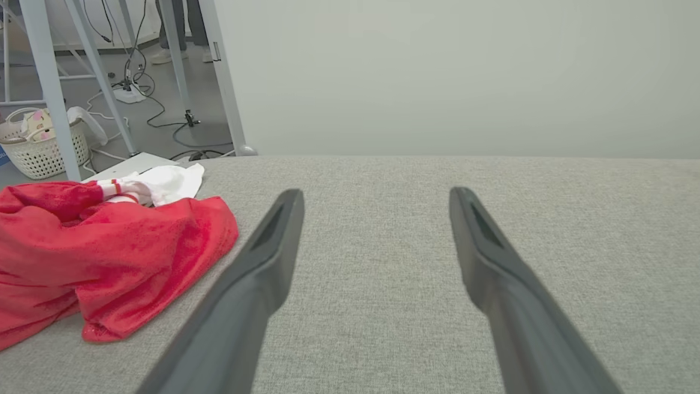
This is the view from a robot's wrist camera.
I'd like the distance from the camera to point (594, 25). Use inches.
19 inches
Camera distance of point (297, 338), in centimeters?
24 centimeters
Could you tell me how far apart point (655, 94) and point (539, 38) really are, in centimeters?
21 centimeters
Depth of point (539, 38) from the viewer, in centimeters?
51 centimeters
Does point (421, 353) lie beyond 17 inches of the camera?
nope
